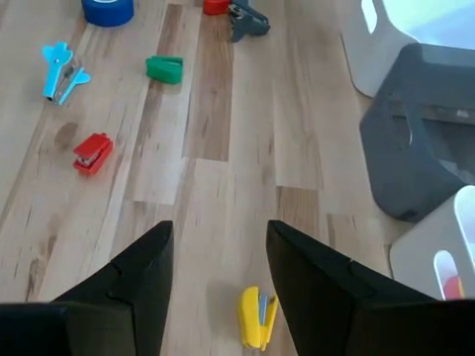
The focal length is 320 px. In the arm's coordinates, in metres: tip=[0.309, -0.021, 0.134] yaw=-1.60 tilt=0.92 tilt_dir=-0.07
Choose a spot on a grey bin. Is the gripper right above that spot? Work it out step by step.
Grey bin: at (432, 122)
Spot straight below the gripper: (196, 311)
Offset right in the image: about 0.250 m
Offset up in the image: about 0.185 m
Image right, in the arm's axes = (cos(yaw), sin(yaw)) = (cos(-1.60), sin(-1.60)) = (-0.029, -1.000)
Image up, in the arm's axes = (-sin(yaw), cos(yaw)) = (1.000, -0.029)
Move = offset right * image right + offset up * image up = 0.250 * (-0.029, -1.000) + 0.185 * (1.000, -0.029) = (0.178, -0.255) m
Goal = tip + move = (0.309, -0.021) + (0.178, -0.255) = (0.487, -0.276) m
Length of the move = sqrt(0.178^2 + (-0.255)^2) = 0.311 m
Lined up (within 0.02 m)? 0.311 >= 0.02, so no
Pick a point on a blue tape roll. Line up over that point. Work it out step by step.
Blue tape roll: at (101, 18)
Spot straight below the gripper: (196, 311)
Offset right in the image: about -0.111 m
Offset up in the image: about 0.309 m
Image right, in the arm's axes = (cos(yaw), sin(yaw)) = (cos(-1.60), sin(-1.60)) = (-0.029, -1.000)
Image up, in the arm's axes = (-sin(yaw), cos(yaw)) = (1.000, -0.029)
Move = offset right * image right + offset up * image up = -0.111 * (-0.029, -1.000) + 0.309 * (1.000, -0.029) = (0.312, 0.102) m
Goal = tip + move = (0.309, -0.021) + (0.312, 0.102) = (0.621, 0.081) m
Length of the move = sqrt(0.312^2 + 0.102^2) = 0.328 m
Lined up before the move (within 0.02 m)? 0.328 >= 0.02, so no
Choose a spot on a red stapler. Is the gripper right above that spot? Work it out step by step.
Red stapler: at (94, 149)
Spot straight below the gripper: (196, 311)
Offset right in the image: about -0.089 m
Offset up in the image: about 0.121 m
Image right, in the arm's axes = (cos(yaw), sin(yaw)) = (cos(-1.60), sin(-1.60)) = (-0.029, -1.000)
Image up, in the arm's axes = (-sin(yaw), cos(yaw)) = (1.000, -0.029)
Move = offset right * image right + offset up * image up = -0.089 * (-0.029, -1.000) + 0.121 * (1.000, -0.029) = (0.124, 0.085) m
Goal = tip + move = (0.309, -0.021) + (0.124, 0.085) = (0.433, 0.064) m
Length of the move = sqrt(0.124^2 + 0.085^2) = 0.150 m
Lined up (within 0.02 m)? 0.150 >= 0.02, so no
